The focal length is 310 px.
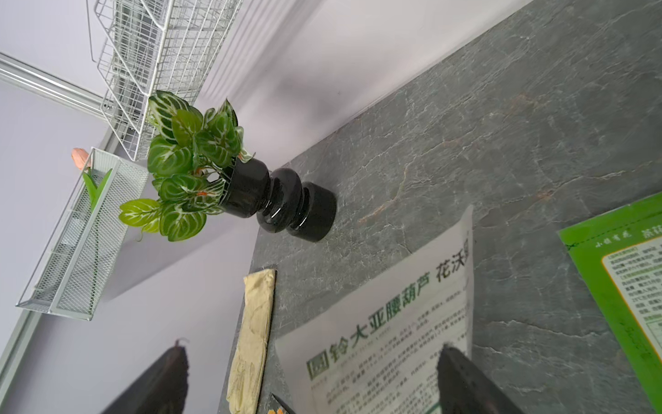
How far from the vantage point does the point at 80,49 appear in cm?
50.1

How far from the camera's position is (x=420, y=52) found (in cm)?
41.9

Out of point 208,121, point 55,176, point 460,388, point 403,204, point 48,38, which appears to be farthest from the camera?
point 55,176

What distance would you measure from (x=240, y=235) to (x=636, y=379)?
73.5 centimetres

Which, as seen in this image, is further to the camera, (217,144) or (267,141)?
(267,141)

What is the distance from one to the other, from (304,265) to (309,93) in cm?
28.6

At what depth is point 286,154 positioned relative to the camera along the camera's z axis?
73.7cm

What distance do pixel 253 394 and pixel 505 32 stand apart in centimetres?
61.1

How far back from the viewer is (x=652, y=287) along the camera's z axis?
202 mm

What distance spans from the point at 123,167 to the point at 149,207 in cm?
30.8

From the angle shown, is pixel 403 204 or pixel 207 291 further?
pixel 207 291

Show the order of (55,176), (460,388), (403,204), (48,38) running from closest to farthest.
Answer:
(460,388) < (403,204) < (48,38) < (55,176)

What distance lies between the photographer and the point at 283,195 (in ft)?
1.51

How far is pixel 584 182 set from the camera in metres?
0.24

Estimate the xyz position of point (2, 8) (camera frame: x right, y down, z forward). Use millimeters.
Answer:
(-533, -299, 444)

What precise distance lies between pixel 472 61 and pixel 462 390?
1.239 ft

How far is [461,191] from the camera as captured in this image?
0.33m

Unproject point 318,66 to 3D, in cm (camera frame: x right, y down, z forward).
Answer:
(-2.1, -21.2, 48.5)

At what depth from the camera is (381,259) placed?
393mm

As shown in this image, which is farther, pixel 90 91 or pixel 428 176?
pixel 90 91

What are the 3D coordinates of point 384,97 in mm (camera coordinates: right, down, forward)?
(85, -168, 502)

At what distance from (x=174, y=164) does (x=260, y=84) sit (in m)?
0.28

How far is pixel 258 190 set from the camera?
44.0 centimetres
